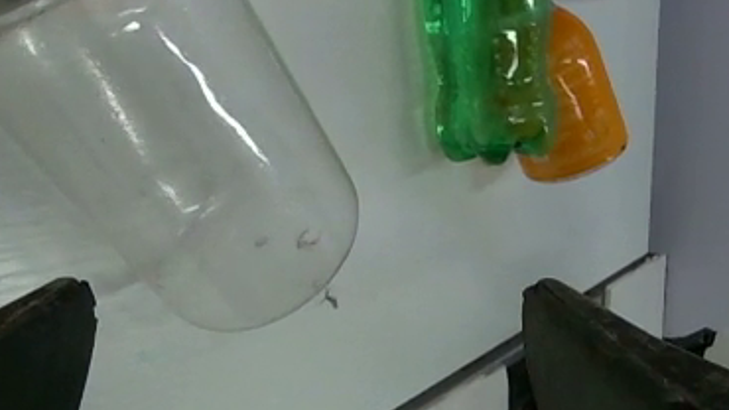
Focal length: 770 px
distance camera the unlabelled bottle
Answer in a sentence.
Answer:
It's about 18.2 cm away.
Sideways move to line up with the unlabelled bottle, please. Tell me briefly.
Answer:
3.9 cm left, approximately.
